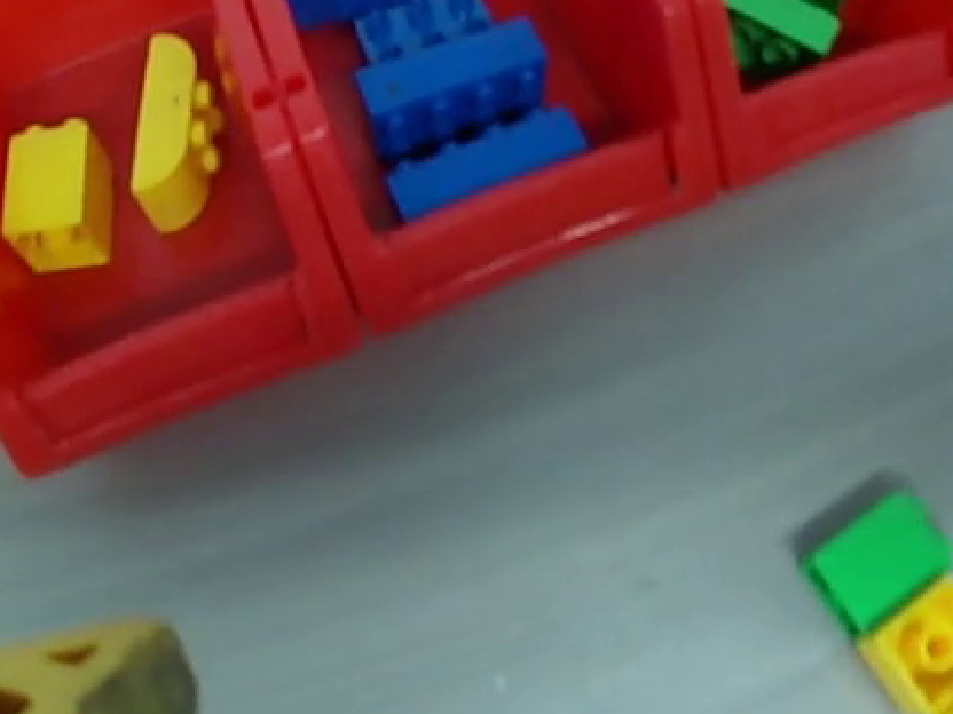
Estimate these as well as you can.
- As seen from the camera, a string stretched from the green brick at (892, 550) to the gripper would run in which direction, left or right?
1. left
2. right
- 1.
- Seen from the camera, to align the gripper with the long blue brick at (445, 92), should I move the long blue brick at (445, 92) right or left?
1. right
2. left
- 1.
- Which would a vertical shutter slit moving right-to-left across the frame expose last, the long blue brick at (445, 92) or the green brick at (892, 550)?
1. the green brick
2. the long blue brick
- 2.
- If this image were a map with north pointing down, which of the long blue brick at (445, 92) or the green brick at (892, 550) would lie further north?
1. the green brick
2. the long blue brick
- 1.
